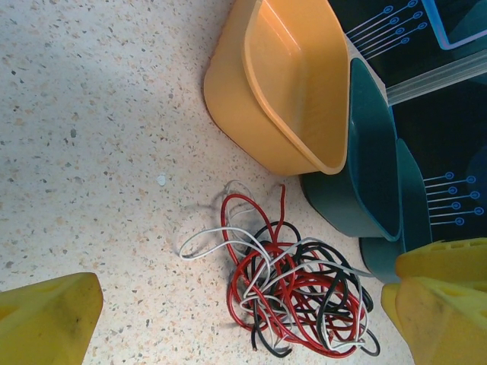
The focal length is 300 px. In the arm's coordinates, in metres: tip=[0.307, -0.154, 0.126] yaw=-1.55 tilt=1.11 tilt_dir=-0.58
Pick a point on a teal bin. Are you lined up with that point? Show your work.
Teal bin: at (358, 199)
Going straight down, the gripper lands at: (93, 289)
Offset right in the picture ≈ 0.223 m
Offset up in the picture ≈ 0.092 m
Picture right, in the arm's axes = (cos(yaw), sin(yaw)) = (cos(-1.55), sin(-1.55)) = (0.021, -1.000)
Picture up, in the arm's axes = (-sin(yaw), cos(yaw)) = (1.000, 0.021)
Move = offset right * picture right + offset up * picture up = 0.223 * (0.021, -1.000) + 0.092 * (1.000, 0.021) = (0.097, -0.221) m
Goal = tip + move = (0.307, -0.154) + (0.097, -0.221) = (0.404, -0.375) m
Distance to move = sqrt(0.097^2 + (-0.221)^2) = 0.241 m
Lined up (within 0.02 m)? 0.241 >= 0.02, so no
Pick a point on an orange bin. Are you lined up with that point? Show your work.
Orange bin: at (276, 79)
Going straight down, the gripper lands at: (93, 289)
Offset right in the picture ≈ 0.170 m
Offset up in the picture ≈ 0.245 m
Picture right, in the arm's axes = (cos(yaw), sin(yaw)) = (cos(-1.55), sin(-1.55)) = (0.021, -1.000)
Picture up, in the arm's axes = (-sin(yaw), cos(yaw)) = (1.000, 0.021)
Move = offset right * picture right + offset up * picture up = 0.170 * (0.021, -1.000) + 0.245 * (1.000, 0.021) = (0.249, -0.165) m
Goal = tip + move = (0.307, -0.154) + (0.249, -0.165) = (0.556, -0.319) m
Distance to move = sqrt(0.249^2 + (-0.165)^2) = 0.299 m
Lined up (within 0.02 m)? 0.299 >= 0.02, so no
